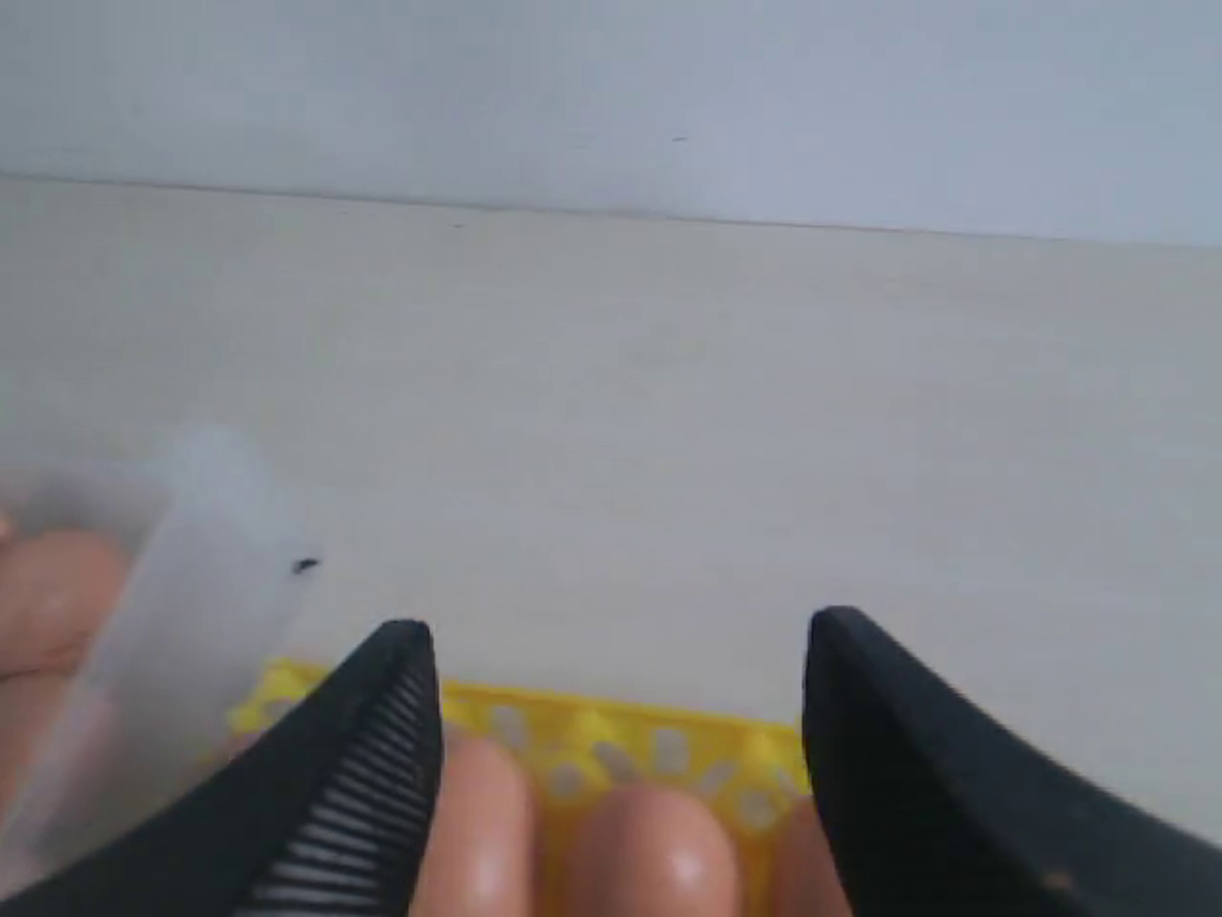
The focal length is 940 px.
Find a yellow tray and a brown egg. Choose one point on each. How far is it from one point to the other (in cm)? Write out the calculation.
Yellow tray: at (583, 746), depth ≈ 26.5 cm
Brown egg: at (655, 854), depth ≈ 20.4 cm
Difference in the image plane ≈ 1.7 cm
Depth difference = 26.5 − 20.4 = 6.1 cm
Distance = √(difference in the image plane² + depth difference²) = √(1.7² + 6.1²) = 6.3 cm
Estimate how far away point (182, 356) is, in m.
0.405
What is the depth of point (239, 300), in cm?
42.3
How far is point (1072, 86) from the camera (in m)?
0.359
